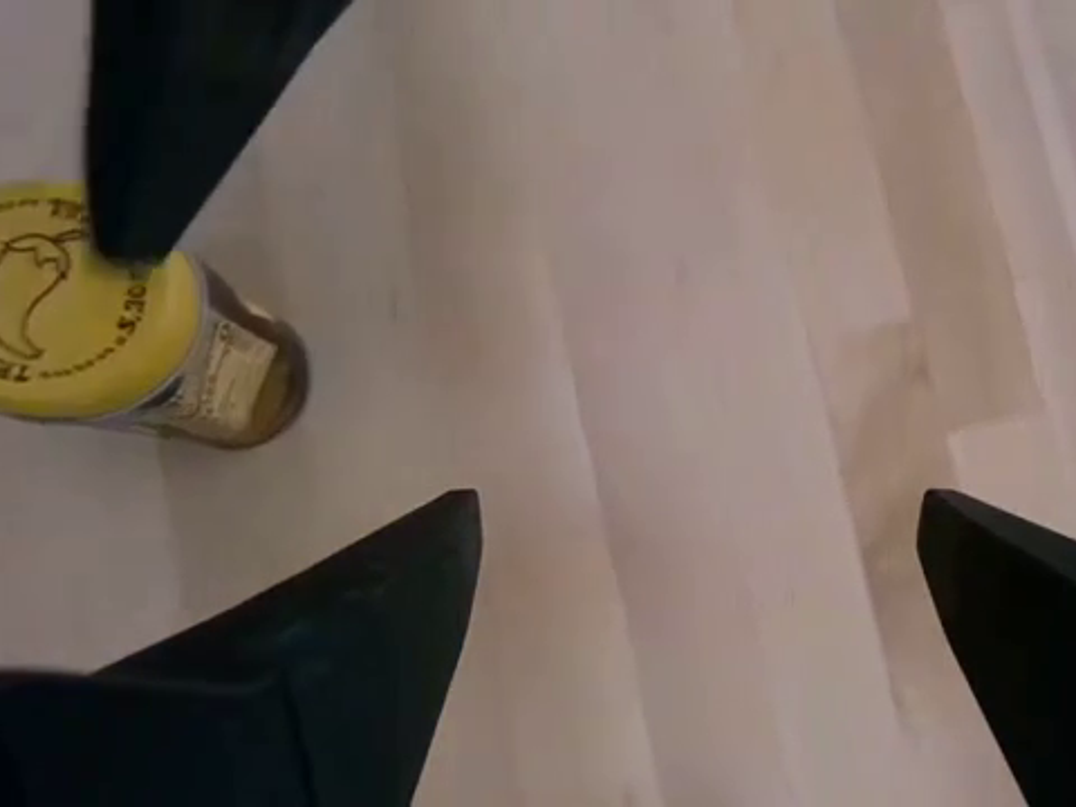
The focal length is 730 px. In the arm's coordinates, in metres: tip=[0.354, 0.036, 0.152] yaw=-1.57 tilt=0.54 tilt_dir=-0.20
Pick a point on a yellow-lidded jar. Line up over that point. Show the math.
Yellow-lidded jar: pixel (77, 339)
Spot straight below the gripper: (613, 530)
Gap right in the picture ≈ -0.116 m
Gap up in the picture ≈ 0.036 m
Picture right, in the arm's axes = (cos(yaw), sin(yaw)) = (cos(-1.57), sin(-1.57)) = (0.001, -1.000)
Picture up, in the arm's axes = (-sin(yaw), cos(yaw)) = (1.000, 0.001)
Move = gap right · picture right + gap up · picture up = -0.116 · (0.001, -1.000) + 0.036 · (1.000, 0.001) = (0.036, 0.116) m
Goal = tip + move = (0.354, 0.036) + (0.036, 0.116) = (0.390, 0.152) m
Length of the move = √(0.036² + 0.116²) = 0.121 m
Lined up before moving (within 0.02 m)? 0.121 ≥ 0.02, so no
